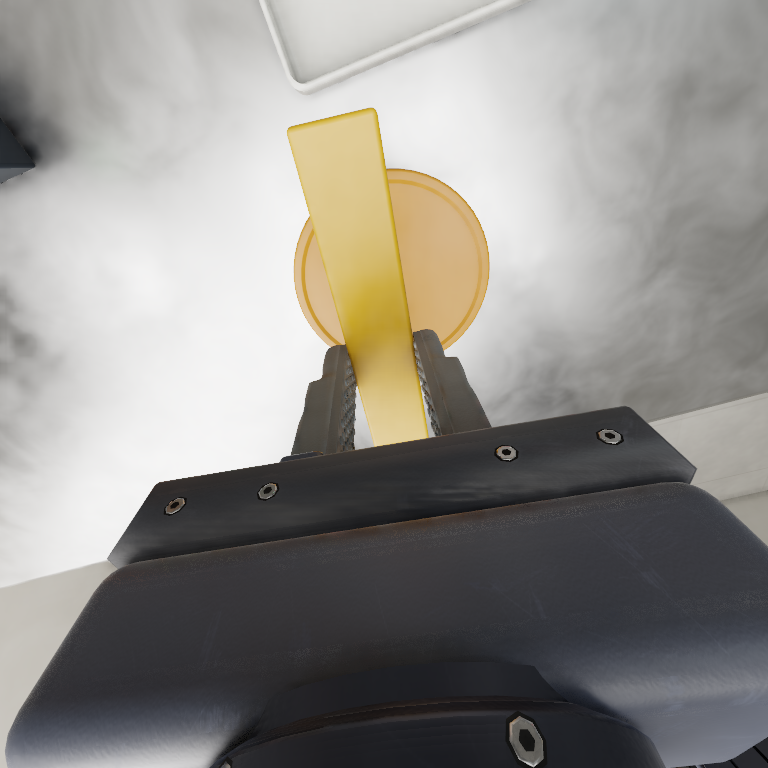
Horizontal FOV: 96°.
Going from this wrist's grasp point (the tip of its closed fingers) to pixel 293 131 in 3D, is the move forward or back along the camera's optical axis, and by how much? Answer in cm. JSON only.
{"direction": "back", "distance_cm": 5.4}

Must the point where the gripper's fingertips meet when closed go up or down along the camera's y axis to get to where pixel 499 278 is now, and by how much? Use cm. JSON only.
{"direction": "up", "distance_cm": 7.0}

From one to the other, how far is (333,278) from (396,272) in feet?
0.08

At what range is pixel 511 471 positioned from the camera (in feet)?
0.22

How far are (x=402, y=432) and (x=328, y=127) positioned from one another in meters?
0.13

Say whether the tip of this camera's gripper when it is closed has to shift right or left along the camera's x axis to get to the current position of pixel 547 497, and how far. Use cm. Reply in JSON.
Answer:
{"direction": "right", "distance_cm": 3.0}

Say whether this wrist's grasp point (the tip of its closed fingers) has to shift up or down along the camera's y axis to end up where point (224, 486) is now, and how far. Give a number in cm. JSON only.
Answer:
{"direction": "down", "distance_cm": 3.6}

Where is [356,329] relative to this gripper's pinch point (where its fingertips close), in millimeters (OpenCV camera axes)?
(-11, -10, -17)

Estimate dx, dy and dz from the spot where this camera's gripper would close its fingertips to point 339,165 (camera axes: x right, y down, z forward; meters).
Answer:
(-0.015, -0.060, -0.049)

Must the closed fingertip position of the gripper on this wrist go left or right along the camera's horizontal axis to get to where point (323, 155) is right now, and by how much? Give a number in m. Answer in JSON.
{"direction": "left", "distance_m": 0.020}

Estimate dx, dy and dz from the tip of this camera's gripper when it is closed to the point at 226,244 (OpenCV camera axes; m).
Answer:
(-0.113, -0.087, 0.084)

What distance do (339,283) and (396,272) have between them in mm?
23

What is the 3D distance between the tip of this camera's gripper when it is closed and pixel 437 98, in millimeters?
170

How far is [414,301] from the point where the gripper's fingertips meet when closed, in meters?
0.08

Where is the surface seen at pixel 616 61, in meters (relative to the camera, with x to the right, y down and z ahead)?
(0.138, -0.191, 0.203)

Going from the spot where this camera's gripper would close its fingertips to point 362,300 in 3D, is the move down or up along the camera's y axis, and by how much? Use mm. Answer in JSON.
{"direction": "up", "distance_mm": 21}

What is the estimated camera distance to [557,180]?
0.23m

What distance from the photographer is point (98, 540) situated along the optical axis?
1.387 ft

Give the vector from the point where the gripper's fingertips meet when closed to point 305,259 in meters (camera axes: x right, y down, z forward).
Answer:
(-0.048, -0.063, 0.046)

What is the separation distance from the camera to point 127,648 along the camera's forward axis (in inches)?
1.99
